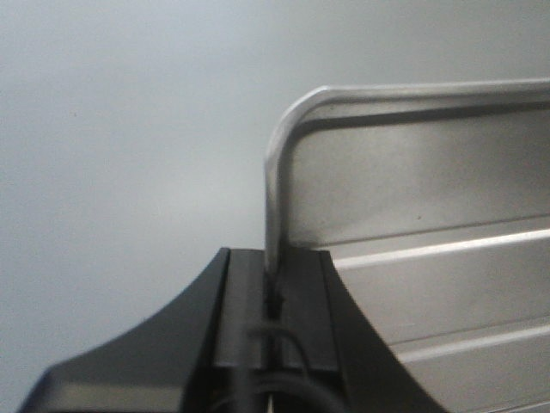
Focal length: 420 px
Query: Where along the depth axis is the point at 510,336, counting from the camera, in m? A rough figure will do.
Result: 0.17 m
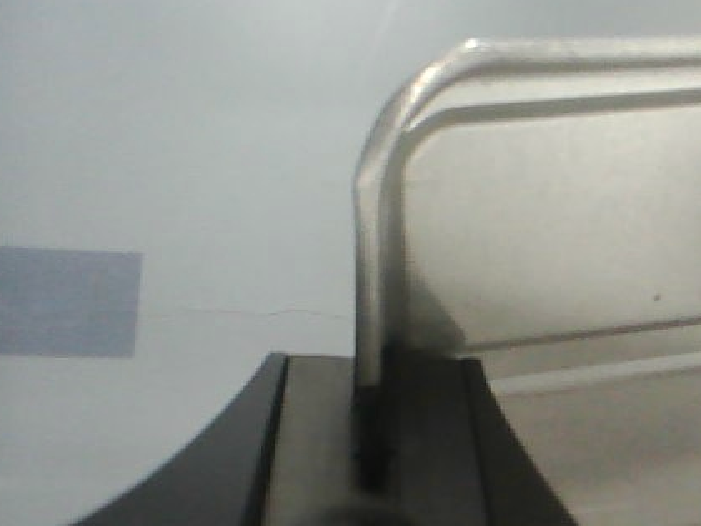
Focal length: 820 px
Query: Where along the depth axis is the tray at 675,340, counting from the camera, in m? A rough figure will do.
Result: 0.15 m
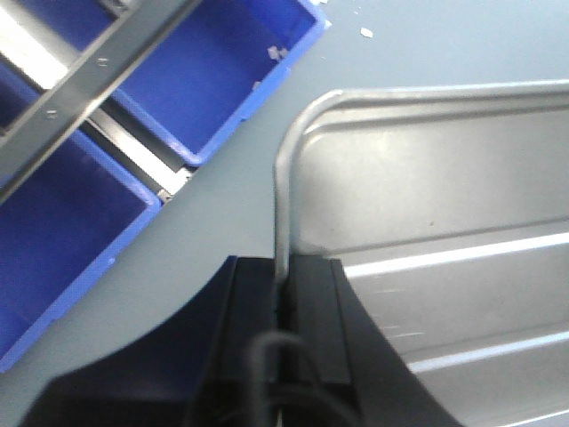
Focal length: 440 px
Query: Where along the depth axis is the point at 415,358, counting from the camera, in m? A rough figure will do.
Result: 0.19 m
